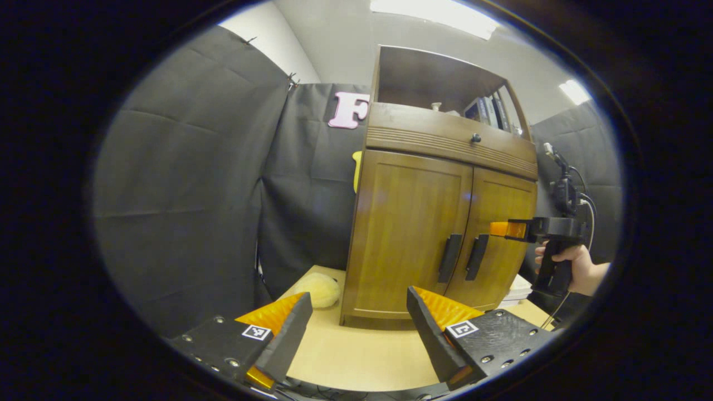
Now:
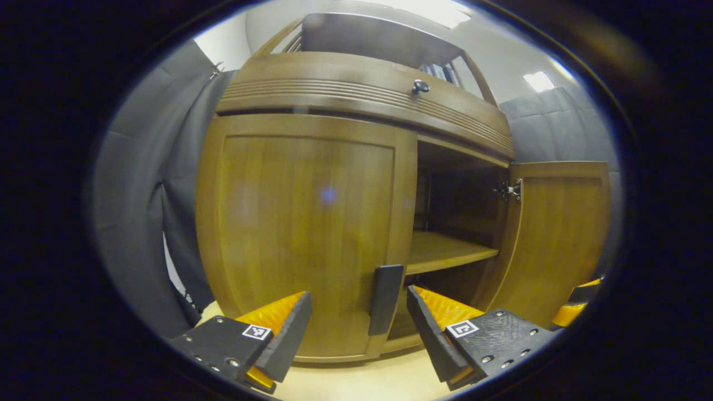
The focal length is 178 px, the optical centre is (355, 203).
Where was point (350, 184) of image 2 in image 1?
[440, 191]
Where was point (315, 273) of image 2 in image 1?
[417, 234]
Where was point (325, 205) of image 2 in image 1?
[428, 199]
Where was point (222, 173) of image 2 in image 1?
[378, 179]
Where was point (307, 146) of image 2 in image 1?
[422, 171]
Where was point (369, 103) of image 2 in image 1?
[450, 150]
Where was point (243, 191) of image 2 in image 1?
[390, 189]
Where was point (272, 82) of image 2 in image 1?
[400, 131]
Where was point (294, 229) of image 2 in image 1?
[413, 209]
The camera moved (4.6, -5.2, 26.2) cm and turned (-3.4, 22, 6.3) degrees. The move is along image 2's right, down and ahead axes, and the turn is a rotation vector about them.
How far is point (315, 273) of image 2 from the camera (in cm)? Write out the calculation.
Same point in image 1: (417, 234)
Lens distortion: too large to triangulate
Estimated depth ≈ 22.0 cm
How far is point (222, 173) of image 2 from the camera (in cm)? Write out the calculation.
Same point in image 1: (378, 179)
Lens distortion: too large to triangulate
Estimated depth ≈ 18.1 cm
